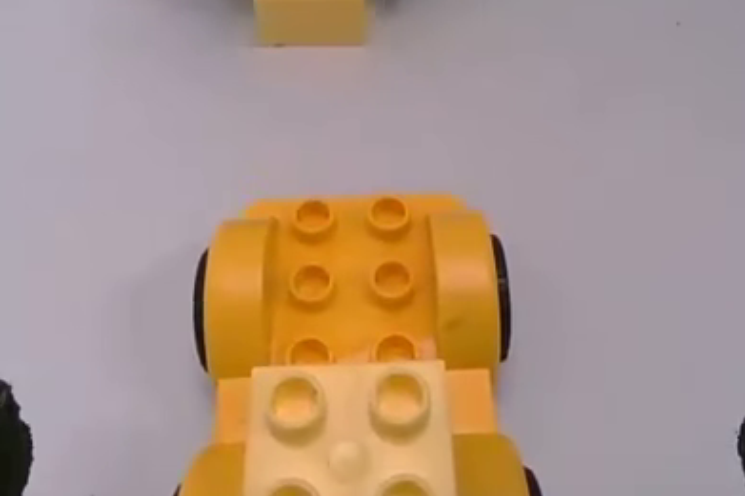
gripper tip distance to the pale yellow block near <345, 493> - 2.1 cm.
